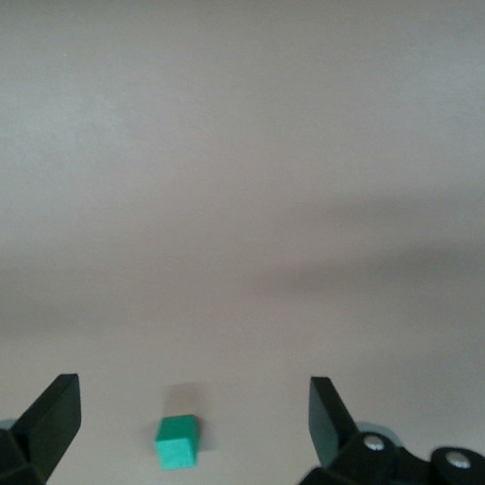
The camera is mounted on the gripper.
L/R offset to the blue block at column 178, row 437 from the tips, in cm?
Around 5.0 cm to the left.
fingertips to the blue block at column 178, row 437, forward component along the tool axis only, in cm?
34.2 cm along the approach axis.
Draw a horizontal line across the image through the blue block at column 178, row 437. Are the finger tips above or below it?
The finger tips appear above the blue block at column 178, row 437 in the image.
